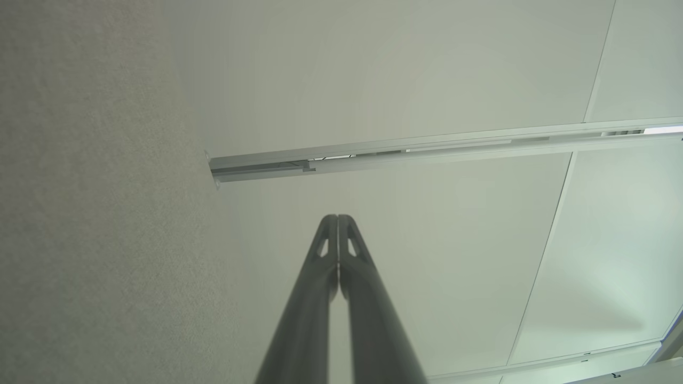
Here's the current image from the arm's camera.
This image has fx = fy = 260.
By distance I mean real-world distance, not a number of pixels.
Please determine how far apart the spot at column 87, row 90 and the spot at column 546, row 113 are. 0.890 meters
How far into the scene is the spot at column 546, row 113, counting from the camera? 0.675 meters
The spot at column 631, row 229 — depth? 0.896 meters
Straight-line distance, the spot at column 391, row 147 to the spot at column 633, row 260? 1.116 meters
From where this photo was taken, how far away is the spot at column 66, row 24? 0.158 meters
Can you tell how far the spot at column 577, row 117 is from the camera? 0.687 meters
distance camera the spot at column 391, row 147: 0.684 meters
